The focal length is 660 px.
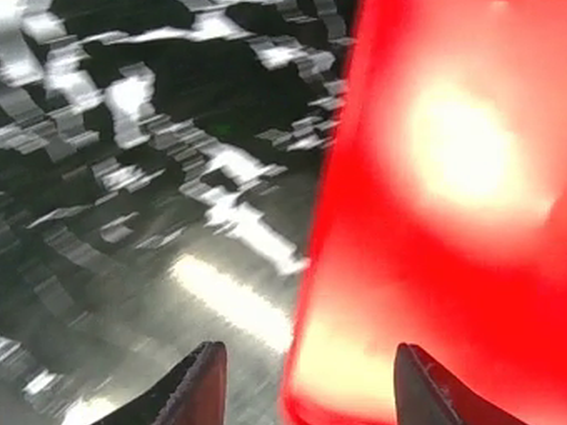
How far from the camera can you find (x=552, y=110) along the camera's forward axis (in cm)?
20.1

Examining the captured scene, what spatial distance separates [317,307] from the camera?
0.23 m

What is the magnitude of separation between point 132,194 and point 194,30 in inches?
2.20

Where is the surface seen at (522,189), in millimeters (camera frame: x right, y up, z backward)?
(77, 7, -208)

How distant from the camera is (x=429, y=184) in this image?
21.0cm

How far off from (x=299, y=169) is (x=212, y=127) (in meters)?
0.03

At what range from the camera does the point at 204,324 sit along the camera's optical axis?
0.758 ft

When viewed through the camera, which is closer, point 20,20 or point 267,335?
point 20,20

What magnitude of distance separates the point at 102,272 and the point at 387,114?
0.362ft

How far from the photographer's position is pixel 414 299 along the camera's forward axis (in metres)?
0.22

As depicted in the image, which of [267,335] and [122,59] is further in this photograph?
[267,335]

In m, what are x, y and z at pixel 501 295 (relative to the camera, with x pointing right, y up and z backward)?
(0.075, -0.029, -0.219)

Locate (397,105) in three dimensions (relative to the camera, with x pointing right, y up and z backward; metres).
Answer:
(0.035, 0.032, -0.203)

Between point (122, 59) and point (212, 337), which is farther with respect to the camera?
point (212, 337)

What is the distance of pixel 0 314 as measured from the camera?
0.23m

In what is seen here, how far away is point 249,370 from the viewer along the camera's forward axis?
235 millimetres

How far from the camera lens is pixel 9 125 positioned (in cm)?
21.6

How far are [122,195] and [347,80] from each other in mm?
82

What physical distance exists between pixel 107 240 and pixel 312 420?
98mm

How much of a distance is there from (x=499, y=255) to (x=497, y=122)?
1.75 inches

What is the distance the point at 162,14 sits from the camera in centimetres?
20.3
